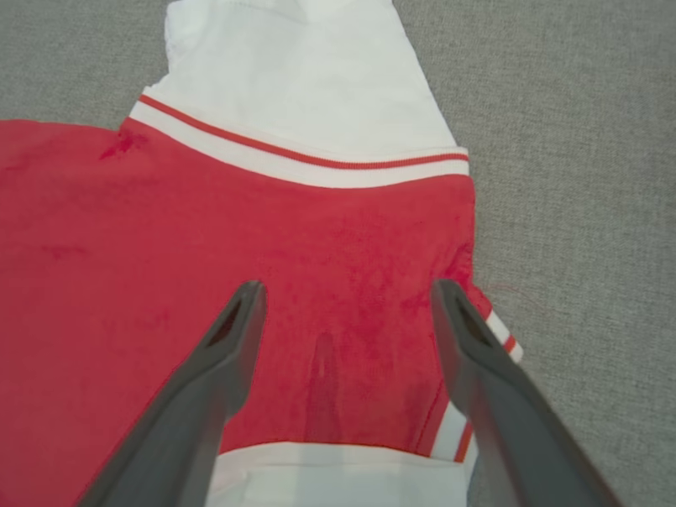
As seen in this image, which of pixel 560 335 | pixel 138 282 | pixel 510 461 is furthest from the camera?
pixel 138 282

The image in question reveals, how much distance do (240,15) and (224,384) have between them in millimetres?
187

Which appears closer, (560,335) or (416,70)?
(560,335)

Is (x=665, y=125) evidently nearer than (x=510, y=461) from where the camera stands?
No

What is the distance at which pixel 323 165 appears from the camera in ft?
0.606

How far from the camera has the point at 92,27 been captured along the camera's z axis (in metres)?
0.241

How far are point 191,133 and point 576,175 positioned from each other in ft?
0.564

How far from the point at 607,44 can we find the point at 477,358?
191mm

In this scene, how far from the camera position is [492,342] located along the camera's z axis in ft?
0.279

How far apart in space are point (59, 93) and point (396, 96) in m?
0.191

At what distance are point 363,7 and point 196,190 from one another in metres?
0.127

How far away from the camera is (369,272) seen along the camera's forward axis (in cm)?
17.0

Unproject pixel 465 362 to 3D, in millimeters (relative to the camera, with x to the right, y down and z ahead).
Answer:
(25, 21, 82)

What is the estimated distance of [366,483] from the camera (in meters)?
0.151

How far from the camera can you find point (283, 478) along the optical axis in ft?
0.504

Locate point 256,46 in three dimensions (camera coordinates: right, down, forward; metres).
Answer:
(-0.040, -0.101, 0.199)

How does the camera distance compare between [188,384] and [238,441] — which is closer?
[188,384]

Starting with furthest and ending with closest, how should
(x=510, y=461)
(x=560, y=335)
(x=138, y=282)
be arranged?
(x=138, y=282) → (x=560, y=335) → (x=510, y=461)

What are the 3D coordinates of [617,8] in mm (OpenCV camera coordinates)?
(136, -120, 200)

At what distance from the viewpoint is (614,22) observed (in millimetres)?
197

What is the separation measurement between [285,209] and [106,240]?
0.299 feet

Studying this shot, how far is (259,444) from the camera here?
0.164m

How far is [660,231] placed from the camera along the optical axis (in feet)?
0.547
